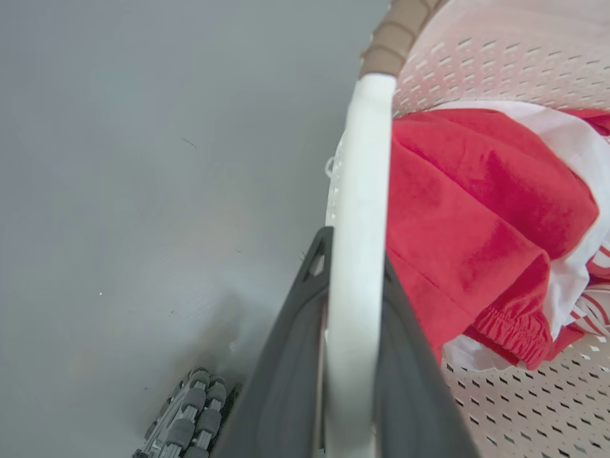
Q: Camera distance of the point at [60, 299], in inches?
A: 14.8 in, roughly.
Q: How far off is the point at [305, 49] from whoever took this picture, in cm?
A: Somewhere near 35.0 cm.
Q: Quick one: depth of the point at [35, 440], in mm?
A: 411 mm or so.
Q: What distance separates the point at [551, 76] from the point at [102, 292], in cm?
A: About 45.7 cm.
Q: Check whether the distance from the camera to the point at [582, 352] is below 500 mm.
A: Yes
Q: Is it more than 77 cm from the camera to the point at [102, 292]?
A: No
